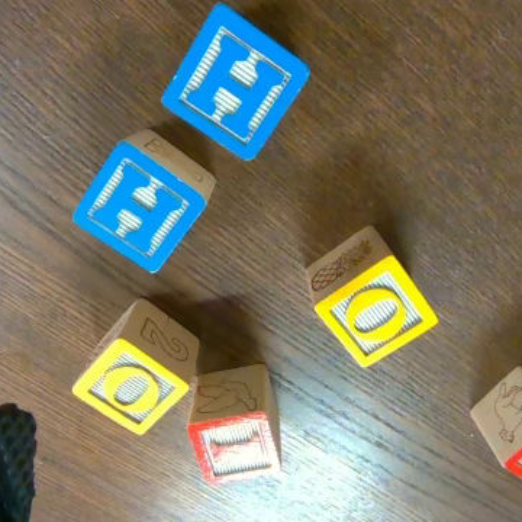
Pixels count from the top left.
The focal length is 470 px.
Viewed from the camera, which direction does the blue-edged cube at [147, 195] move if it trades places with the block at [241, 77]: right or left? Right
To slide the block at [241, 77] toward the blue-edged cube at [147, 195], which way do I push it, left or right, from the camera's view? Left
